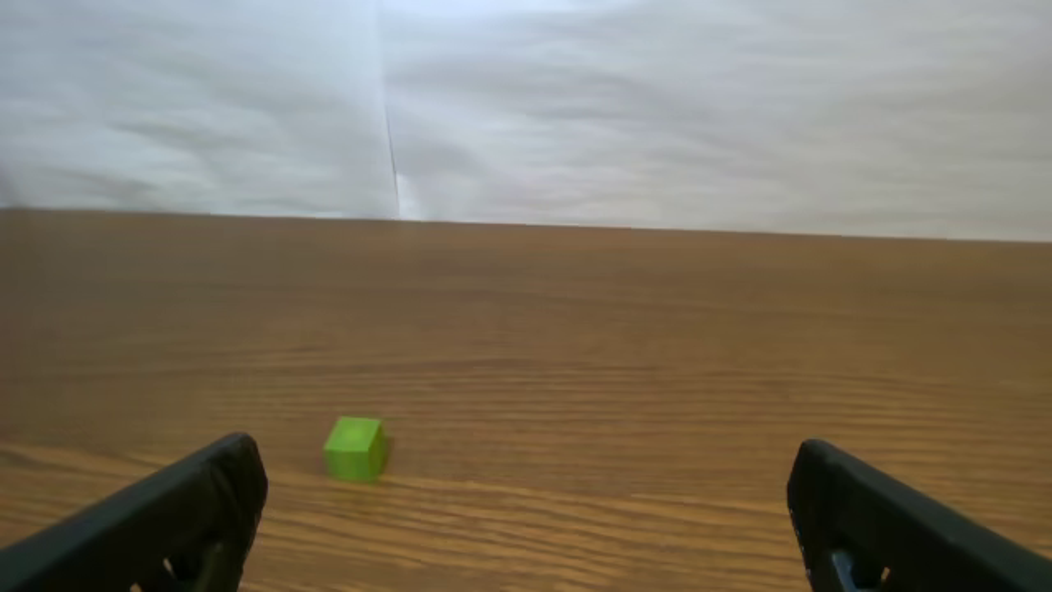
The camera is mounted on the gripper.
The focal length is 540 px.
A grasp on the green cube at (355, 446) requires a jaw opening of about 3.5 centimetres.
